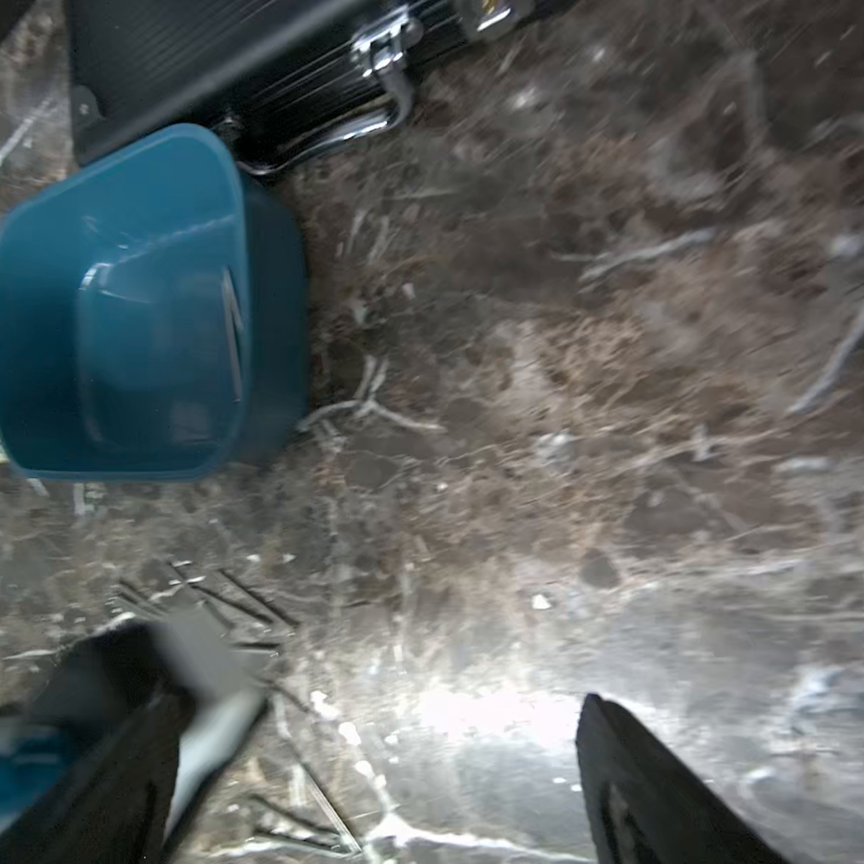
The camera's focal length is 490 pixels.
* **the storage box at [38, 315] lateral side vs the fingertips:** left
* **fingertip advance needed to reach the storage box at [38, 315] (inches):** 12
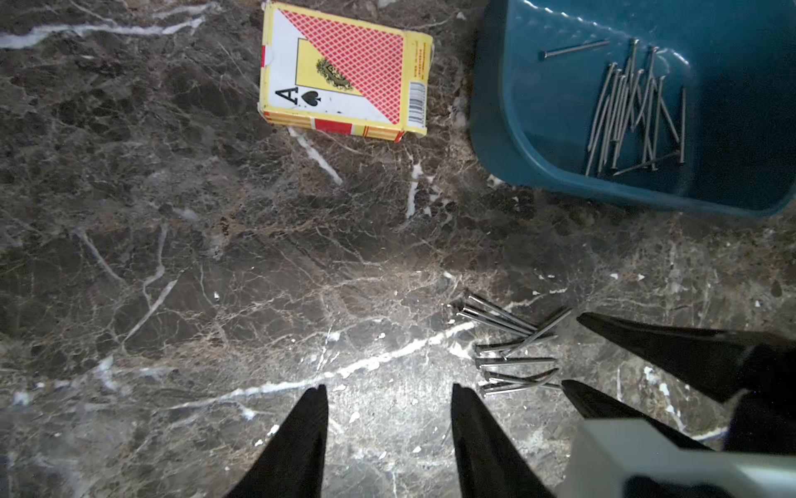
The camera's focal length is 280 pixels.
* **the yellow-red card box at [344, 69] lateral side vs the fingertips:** left
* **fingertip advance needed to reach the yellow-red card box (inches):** 6
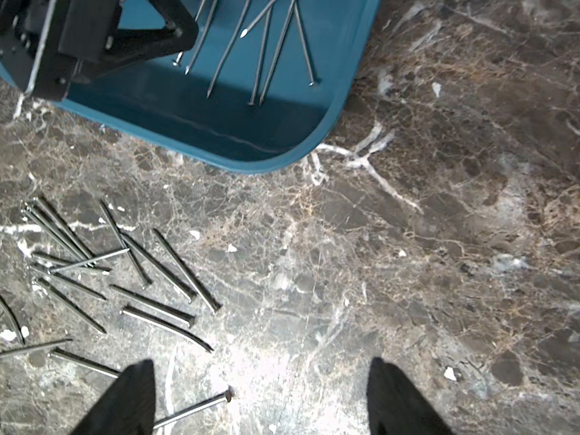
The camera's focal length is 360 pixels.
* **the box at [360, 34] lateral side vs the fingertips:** right
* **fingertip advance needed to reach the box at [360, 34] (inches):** 5
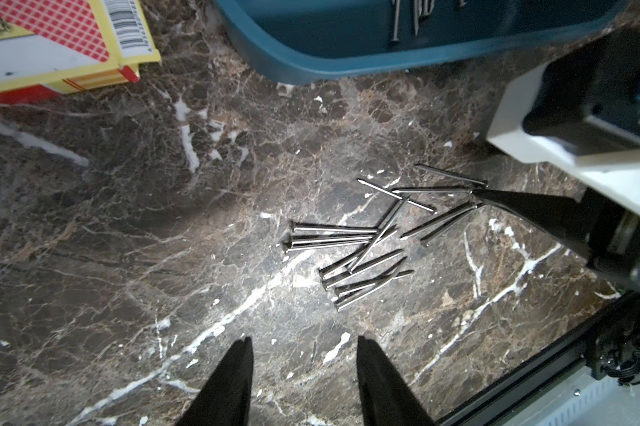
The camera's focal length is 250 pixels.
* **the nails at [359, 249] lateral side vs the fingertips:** right
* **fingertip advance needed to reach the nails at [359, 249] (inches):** 4
